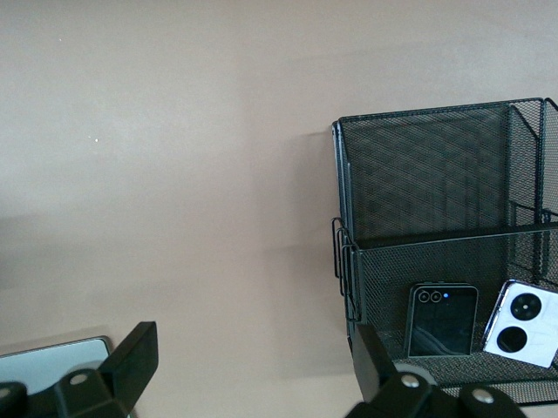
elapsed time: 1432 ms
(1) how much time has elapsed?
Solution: 1432 ms
(2) What is the distance between the camera and the point near column 521, row 325 in inches? Use a full sentence.
Solution: The point near column 521, row 325 appears at a camera distance of 14.6 inches.
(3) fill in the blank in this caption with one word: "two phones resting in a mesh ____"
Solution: basket
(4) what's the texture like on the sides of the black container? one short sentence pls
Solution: it's a fine wire mesh with lots of tiny holes.
(5) I want to know how far the spot at column 420, row 135 is from the camera. Answer in inches. Use a full sentence.
Solution: The estimated depth of the spot at column 420, row 135 from the camera is 18.2 inches.
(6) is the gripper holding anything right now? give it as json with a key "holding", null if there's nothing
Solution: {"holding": null}
(7) Camera distance of the small square black phone near column 442, row 319 in inches? Use a full sentence.
Solution: The distance from the camera to the small square black phone near column 442, row 319 is 14.6 inches.
